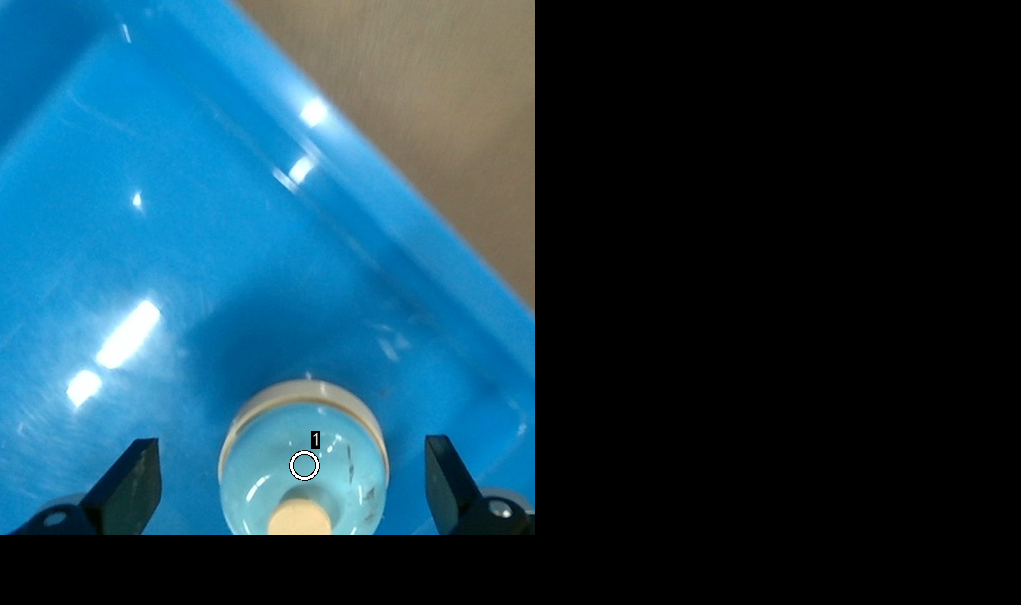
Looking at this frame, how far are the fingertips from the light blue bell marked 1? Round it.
Around 2 centimeters
